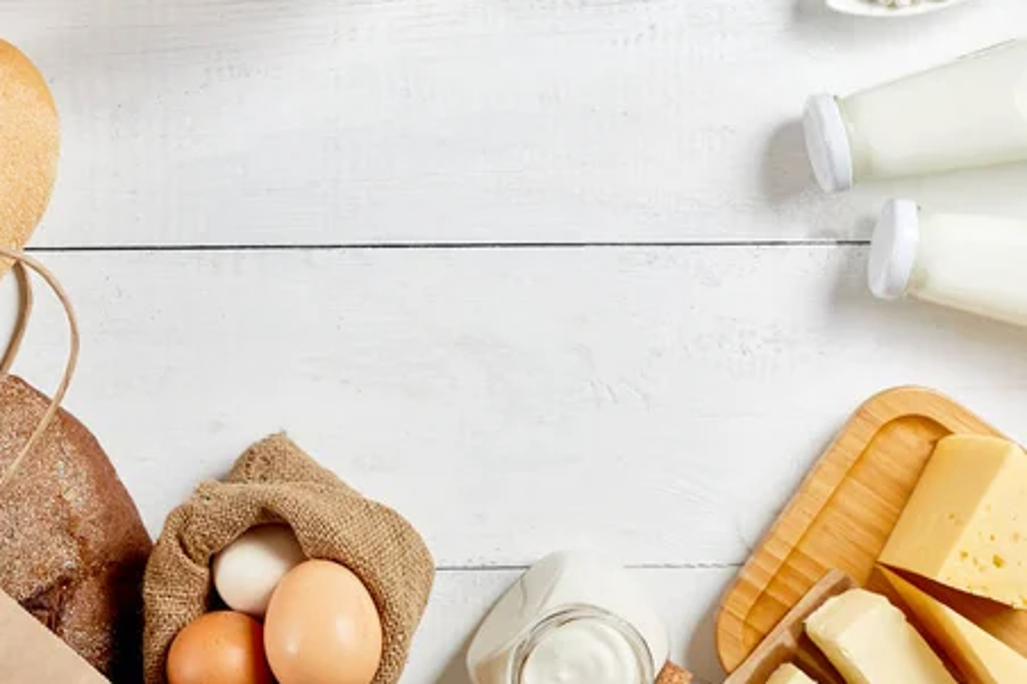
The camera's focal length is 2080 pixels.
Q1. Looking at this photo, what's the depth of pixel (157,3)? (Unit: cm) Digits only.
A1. 88.5

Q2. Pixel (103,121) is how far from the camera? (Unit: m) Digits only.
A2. 0.885

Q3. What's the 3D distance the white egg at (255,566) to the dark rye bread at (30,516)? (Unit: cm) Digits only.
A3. 9.2

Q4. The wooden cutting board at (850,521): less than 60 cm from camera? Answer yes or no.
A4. No.

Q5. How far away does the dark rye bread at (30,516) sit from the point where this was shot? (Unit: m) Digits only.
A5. 0.826

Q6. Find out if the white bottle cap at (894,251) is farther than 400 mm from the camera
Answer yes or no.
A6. Yes.

